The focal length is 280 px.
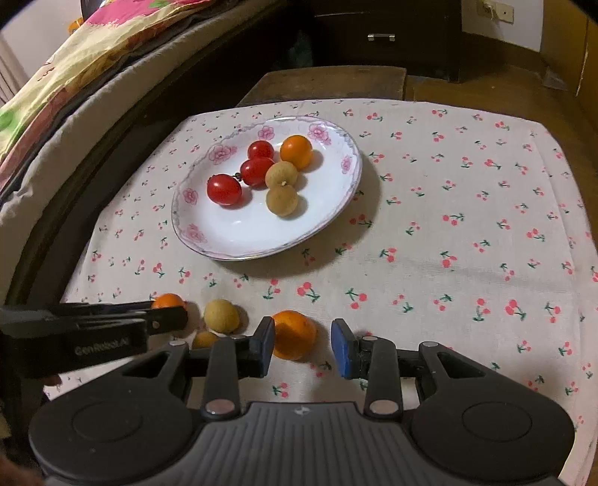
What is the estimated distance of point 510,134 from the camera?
0.230 m

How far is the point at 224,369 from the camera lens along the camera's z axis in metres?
0.074

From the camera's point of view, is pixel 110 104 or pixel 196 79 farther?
pixel 196 79

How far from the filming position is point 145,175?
0.354 meters

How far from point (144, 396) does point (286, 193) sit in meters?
0.197

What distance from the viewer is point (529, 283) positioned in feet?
0.528

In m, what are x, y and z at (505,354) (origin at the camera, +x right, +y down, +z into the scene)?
(0.141, 0.066, 0.147)

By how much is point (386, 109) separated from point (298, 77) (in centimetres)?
22.7

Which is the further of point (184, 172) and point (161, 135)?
point (161, 135)

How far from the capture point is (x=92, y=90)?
0.913ft

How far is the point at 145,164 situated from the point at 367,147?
334 mm

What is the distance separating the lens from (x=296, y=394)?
0.577 feet

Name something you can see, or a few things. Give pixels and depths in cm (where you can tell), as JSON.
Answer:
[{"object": "cherry-print cloth", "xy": [467, 224], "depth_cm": 20.1}, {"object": "dark wooden stool", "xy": [325, 82], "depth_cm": 39.2}, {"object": "colourful blanket", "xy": [75, 56]}, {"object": "flowered white plate", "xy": [239, 256], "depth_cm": 19.8}]

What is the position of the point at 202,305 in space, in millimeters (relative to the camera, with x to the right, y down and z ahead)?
(-85, 39, 227)

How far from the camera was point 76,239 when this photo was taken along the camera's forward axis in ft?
0.984

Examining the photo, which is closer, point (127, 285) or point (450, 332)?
point (450, 332)

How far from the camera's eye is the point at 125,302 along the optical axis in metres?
0.250

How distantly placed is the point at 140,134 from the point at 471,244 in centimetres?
47.5
